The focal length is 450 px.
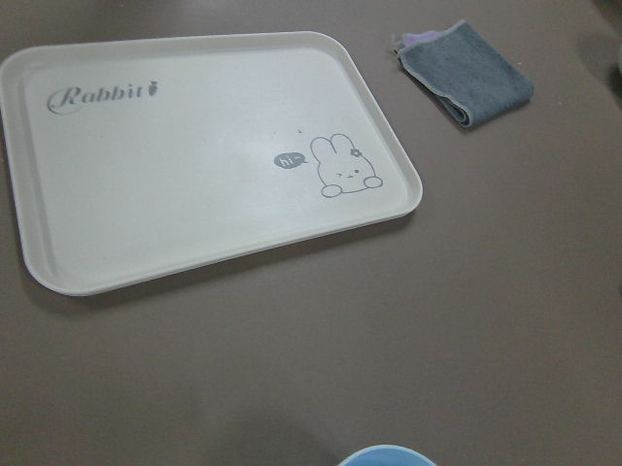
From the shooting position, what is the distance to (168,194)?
34.4 cm

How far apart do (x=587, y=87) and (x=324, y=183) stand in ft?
1.303

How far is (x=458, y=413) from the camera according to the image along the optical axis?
317 millimetres

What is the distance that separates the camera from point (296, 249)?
1.145 feet

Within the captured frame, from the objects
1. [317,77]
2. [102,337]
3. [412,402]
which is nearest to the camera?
[102,337]

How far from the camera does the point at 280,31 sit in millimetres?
469

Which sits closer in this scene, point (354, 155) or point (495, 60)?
point (354, 155)

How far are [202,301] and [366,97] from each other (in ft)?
0.842

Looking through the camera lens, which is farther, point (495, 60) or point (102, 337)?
point (495, 60)

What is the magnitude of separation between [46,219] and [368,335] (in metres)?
0.241

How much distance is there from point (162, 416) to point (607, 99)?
0.604 m

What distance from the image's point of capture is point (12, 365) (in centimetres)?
26.6

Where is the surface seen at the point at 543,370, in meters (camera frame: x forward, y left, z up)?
(0.349, -0.180, -0.104)

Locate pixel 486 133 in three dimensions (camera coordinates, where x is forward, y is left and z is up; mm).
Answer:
(468, -181, 106)

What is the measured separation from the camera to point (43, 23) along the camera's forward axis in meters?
0.397

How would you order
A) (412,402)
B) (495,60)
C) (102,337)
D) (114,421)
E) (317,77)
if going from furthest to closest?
(495,60)
(317,77)
(412,402)
(102,337)
(114,421)

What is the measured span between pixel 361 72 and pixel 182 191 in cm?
23.5

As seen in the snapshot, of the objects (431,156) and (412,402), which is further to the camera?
(431,156)

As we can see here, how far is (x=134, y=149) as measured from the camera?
35.7 centimetres

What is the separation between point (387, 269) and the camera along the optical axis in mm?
360

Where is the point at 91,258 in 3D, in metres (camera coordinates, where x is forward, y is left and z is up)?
(0.307, 0.149, -0.016)

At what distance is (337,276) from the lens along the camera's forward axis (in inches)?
13.63

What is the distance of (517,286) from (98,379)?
325mm
